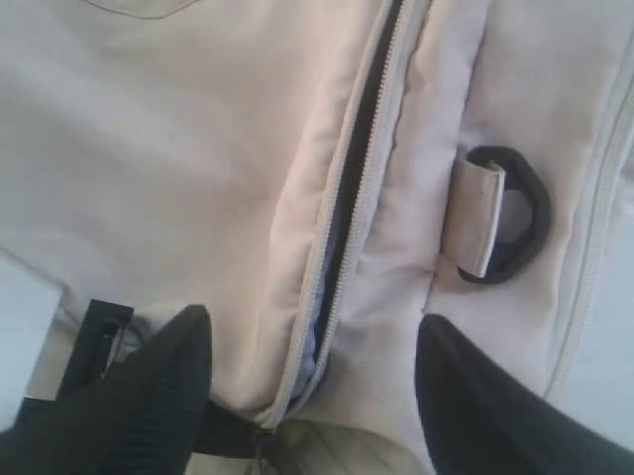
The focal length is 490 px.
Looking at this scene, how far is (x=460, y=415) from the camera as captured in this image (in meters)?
0.089

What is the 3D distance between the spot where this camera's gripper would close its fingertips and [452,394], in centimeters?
3.8

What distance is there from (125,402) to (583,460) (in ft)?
0.213

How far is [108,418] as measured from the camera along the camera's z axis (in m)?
0.070

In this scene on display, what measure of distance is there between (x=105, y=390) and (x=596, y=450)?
74 mm

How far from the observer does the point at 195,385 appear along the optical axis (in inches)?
4.11

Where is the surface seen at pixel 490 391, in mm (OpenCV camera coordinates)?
(30, 30, 83)

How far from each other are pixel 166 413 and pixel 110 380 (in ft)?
0.038

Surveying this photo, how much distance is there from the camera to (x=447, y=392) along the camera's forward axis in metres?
0.095

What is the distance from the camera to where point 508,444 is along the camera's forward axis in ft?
0.228

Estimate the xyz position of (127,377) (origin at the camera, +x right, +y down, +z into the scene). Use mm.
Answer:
(-32, 28, 84)

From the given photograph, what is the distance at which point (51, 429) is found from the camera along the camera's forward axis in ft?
0.225

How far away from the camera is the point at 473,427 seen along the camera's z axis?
0.083 m

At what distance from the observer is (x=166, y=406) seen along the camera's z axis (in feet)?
0.286

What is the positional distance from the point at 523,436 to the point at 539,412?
1.0 centimetres

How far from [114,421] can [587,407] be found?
0.270 metres

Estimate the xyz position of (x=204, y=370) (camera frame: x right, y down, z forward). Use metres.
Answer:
(-0.025, 0.035, 0.112)

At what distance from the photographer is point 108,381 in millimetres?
83
